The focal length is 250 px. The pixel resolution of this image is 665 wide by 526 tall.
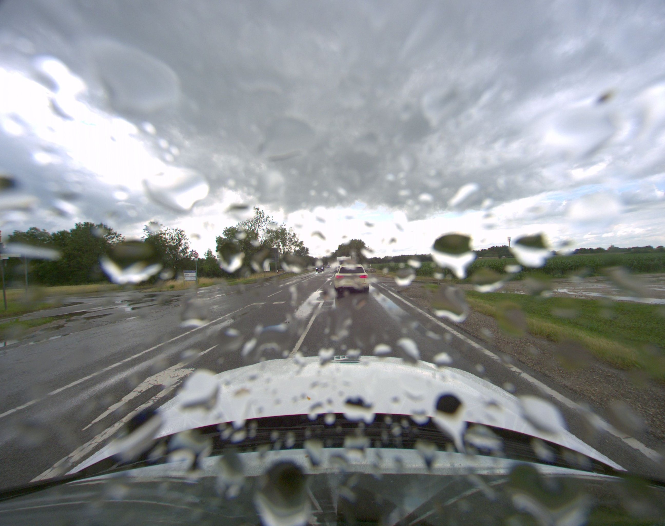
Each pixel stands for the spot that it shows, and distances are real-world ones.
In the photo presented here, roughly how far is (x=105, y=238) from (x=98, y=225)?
3544 millimetres

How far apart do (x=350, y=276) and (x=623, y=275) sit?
28.4m

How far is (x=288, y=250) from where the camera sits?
5919 centimetres

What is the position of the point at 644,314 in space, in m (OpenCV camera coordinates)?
(9.86, 1.67, 7.99)

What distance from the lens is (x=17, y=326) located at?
7.62 meters

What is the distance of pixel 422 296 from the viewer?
441 inches

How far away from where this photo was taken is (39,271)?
42950 mm

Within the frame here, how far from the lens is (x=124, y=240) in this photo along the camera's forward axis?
155 ft

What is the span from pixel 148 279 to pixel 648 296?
2190 inches

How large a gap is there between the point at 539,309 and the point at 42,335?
1581 cm

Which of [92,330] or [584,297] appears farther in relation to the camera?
[584,297]

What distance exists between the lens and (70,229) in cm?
4438

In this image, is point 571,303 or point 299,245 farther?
point 299,245

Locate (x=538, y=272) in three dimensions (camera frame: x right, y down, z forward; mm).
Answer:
(19959, 1041, 24723)

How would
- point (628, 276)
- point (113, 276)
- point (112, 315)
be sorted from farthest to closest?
point (113, 276) → point (628, 276) → point (112, 315)

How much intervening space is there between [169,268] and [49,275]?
1868cm

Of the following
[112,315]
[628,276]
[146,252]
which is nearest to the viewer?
[112,315]

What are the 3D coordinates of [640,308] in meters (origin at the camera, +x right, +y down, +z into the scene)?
(10.63, 1.61, 8.73)

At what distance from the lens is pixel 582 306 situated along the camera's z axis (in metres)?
9.55

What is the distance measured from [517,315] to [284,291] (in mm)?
11284

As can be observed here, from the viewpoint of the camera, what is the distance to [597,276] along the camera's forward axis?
2281cm

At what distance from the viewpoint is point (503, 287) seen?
16.9 metres
